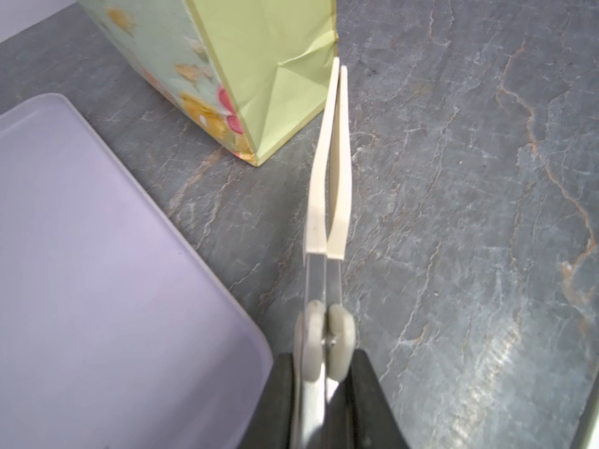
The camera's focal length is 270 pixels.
Q1. farther from camera: the point at (486, 436) than the point at (528, 219)?
A1. nope

Q2. hey which is further back, the point at (31, 170) or the point at (451, 443)
Reply in plain English.
A2. The more distant is the point at (31, 170).

Q3. So how far away from us is the point at (167, 423) in this picture? Reply in plain English.
A3. I'd estimate 6.4 inches.

Q4. how far away is the point at (195, 366) from the camera in this shot
Reply in plain English.
A4. I'd say 6.8 inches.

Q5. Give the depth of the point at (393, 424) relative to the camera. Reply in plain English.
A5. Somewhere near 2.5 inches.

Q6. If you stretched a string from the point at (31, 170) straight to the point at (393, 424), how long would it be? Reply in plain English.
A6. Close to 13.9 inches.

